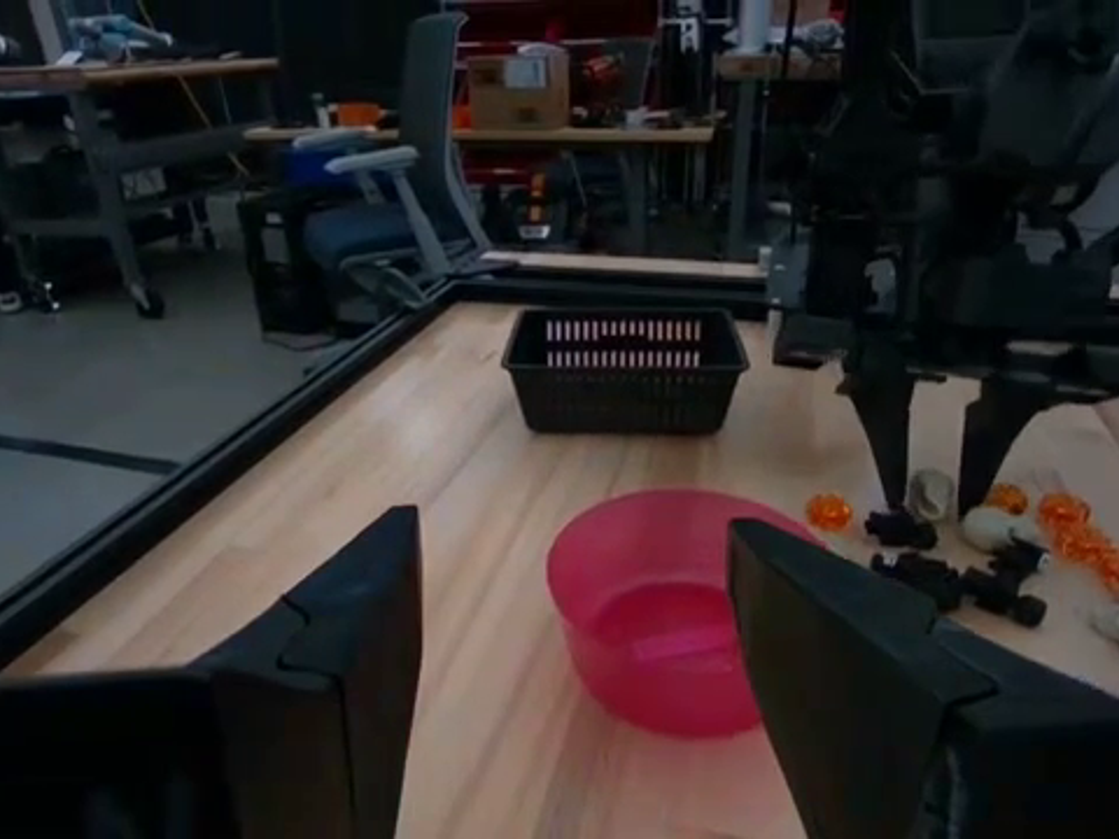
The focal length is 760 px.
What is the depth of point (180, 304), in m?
3.350
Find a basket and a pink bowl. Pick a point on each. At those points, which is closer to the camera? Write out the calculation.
Basket: pixel (621, 371), depth: about 47.4 cm
Pink bowl: pixel (635, 562), depth: about 36.4 cm
Depths: 36.4 < 47.4
Closer: pink bowl
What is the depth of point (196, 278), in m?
3.689
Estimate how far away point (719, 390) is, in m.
0.478
